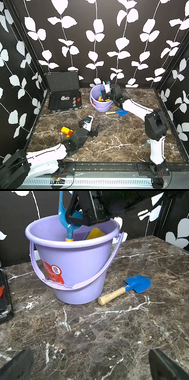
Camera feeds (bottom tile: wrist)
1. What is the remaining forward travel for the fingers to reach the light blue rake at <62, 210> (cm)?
22.2 centimetres
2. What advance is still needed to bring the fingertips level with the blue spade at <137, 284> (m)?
0.283 metres
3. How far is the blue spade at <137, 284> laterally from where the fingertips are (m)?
0.149 metres right
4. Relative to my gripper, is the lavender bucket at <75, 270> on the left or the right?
left
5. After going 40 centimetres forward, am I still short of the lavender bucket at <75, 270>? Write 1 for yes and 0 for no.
0
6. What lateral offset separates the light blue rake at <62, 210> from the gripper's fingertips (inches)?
2.2 inches left
